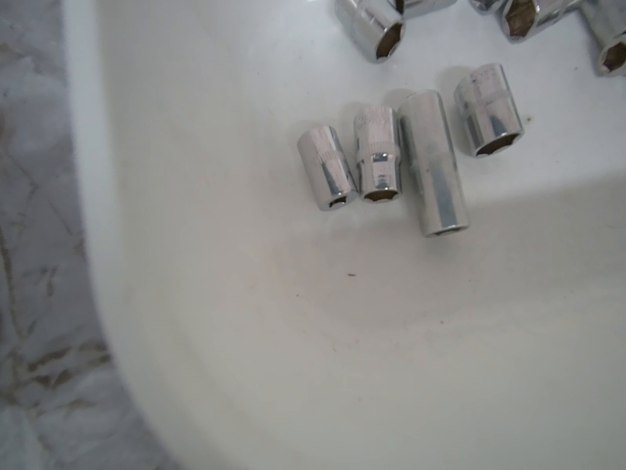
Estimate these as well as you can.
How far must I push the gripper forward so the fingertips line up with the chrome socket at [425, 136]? 0.038m
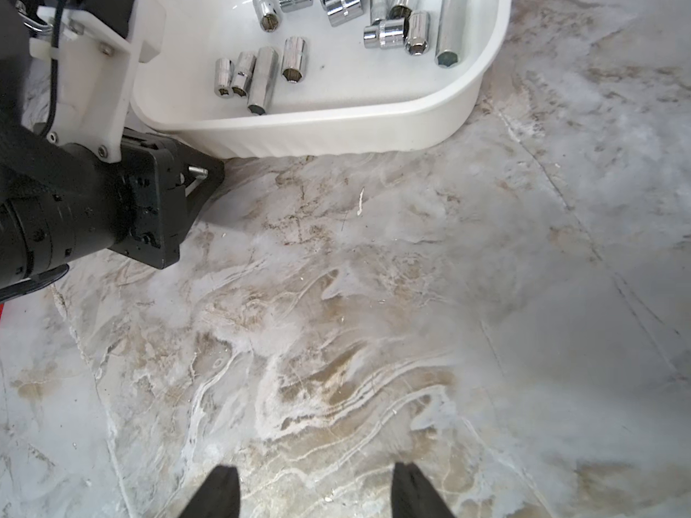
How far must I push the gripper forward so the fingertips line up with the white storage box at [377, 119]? 0.151m
